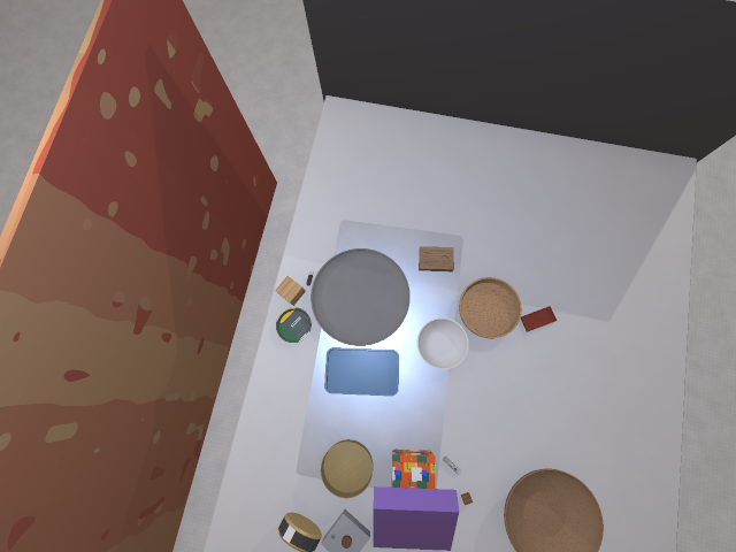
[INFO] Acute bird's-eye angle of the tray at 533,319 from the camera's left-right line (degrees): 20
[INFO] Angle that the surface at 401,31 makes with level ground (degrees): 90
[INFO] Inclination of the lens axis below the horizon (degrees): 76
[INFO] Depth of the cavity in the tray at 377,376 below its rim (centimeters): 1.7
